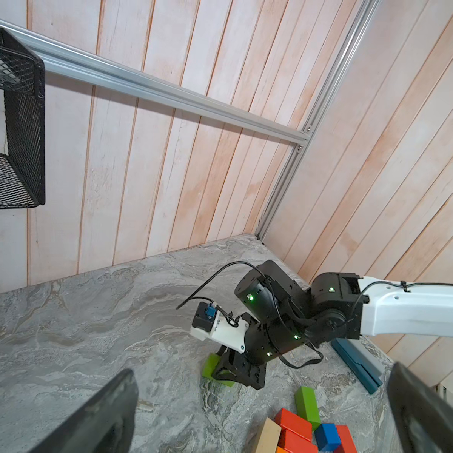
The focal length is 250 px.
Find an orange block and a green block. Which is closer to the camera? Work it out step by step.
Orange block: at (287, 420), depth ≈ 42.8 cm
Green block: at (305, 398), depth ≈ 47.6 cm
Depths: 42.8 < 47.6
Answer: orange block
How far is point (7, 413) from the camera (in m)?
0.315
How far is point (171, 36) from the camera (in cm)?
42.1
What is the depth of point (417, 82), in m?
0.682
